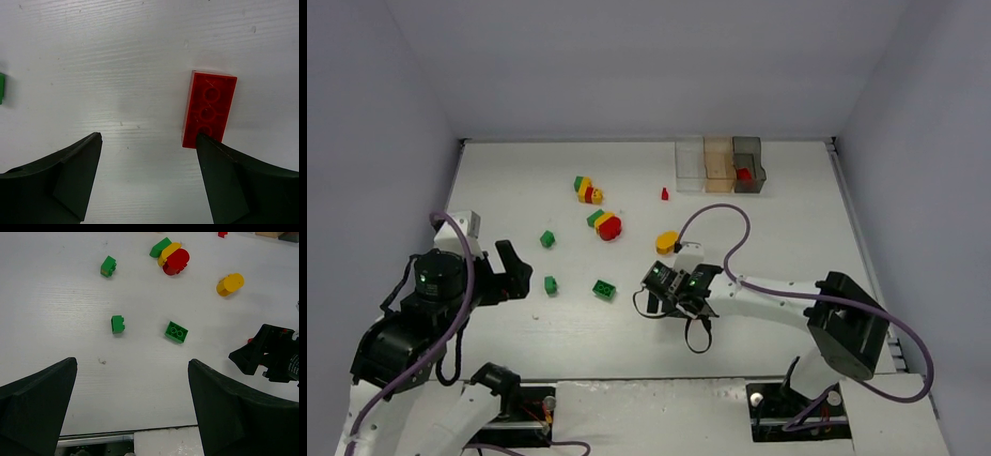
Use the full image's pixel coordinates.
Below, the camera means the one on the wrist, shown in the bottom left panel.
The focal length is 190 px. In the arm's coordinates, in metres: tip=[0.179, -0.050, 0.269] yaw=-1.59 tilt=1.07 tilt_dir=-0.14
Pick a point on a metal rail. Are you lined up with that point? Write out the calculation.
Metal rail: pixel (96, 438)
Going straight down, the gripper lands at: (106, 369)
Offset right in the picture ≈ -0.015 m
Offset up in the picture ≈ -0.134 m
Picture right, in the arm's axes = (cos(yaw), sin(yaw)) = (cos(-1.59), sin(-1.59)) = (-0.019, -1.000)
Picture up, in the arm's axes = (-sin(yaw), cos(yaw)) = (1.000, -0.019)
Move = offset right × picture right + offset up × picture up = -0.015 × (-0.019, -1.000) + (-0.134) × (1.000, -0.019) = (-0.134, 0.018) m
Target = tip + move = (0.179, -0.050) + (-0.134, 0.018) = (0.045, -0.032) m
Distance to move = √((-0.134)² + 0.018²) = 0.135 m
Lined up (within 0.02 m)? 0.135 ≥ 0.02, so no
